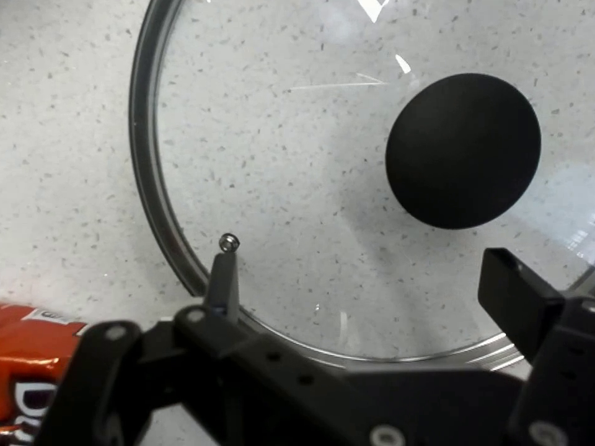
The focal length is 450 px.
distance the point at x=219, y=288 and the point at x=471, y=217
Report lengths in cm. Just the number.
10.4
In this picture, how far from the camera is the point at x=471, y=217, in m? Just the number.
0.179
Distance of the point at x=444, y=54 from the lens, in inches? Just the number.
8.9
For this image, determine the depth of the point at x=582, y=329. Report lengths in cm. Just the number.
10.6
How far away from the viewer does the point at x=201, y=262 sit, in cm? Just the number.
24.8
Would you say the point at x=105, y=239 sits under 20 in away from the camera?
yes
